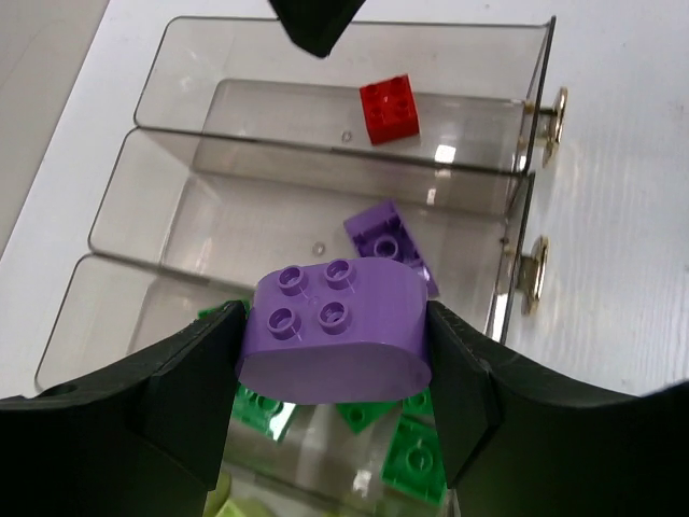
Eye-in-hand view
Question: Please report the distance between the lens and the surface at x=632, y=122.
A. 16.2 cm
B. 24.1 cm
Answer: B

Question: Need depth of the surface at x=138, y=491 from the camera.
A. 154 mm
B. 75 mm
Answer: B

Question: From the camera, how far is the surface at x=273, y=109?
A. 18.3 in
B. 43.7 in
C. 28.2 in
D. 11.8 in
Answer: D

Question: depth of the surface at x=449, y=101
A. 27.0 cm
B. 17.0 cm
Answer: A

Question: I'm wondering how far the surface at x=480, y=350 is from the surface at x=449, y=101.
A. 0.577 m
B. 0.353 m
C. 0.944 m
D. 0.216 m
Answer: D

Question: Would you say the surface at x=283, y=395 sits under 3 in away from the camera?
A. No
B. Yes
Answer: A

